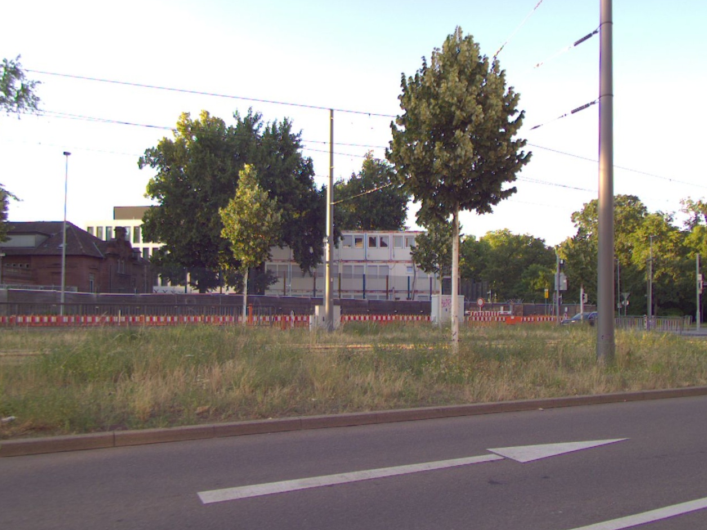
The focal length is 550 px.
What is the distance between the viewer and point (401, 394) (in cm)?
774

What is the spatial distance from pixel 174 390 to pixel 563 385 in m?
5.88

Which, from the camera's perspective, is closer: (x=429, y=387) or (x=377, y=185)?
(x=429, y=387)

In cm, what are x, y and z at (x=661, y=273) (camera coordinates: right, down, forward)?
(4009, 117, 7491)

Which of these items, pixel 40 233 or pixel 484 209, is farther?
pixel 40 233

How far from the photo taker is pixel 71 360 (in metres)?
8.38

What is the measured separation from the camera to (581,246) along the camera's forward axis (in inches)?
1282

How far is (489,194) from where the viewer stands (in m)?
11.0

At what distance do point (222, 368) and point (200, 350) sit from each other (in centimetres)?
119

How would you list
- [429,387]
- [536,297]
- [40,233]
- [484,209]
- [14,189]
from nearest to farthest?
[429,387] → [484,209] → [14,189] → [40,233] → [536,297]

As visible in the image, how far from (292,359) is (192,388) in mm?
3595

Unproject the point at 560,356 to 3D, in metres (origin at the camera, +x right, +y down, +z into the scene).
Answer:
(4.61, 1.99, 12.56)

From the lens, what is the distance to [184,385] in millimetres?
7261

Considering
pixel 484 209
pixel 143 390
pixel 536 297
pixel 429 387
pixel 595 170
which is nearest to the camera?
pixel 143 390

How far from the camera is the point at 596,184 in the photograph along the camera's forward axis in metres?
12.5

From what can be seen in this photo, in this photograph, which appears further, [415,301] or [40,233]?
[40,233]

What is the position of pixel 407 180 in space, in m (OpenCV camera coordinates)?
(0.94, -1.44, 10.05)

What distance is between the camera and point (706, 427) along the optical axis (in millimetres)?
6894

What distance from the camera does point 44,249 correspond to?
5586 centimetres

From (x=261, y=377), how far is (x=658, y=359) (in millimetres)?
7837

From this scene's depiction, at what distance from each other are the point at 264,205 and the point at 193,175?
24893mm

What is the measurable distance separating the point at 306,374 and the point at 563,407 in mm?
3786

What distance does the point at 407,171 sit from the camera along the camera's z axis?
9822 mm
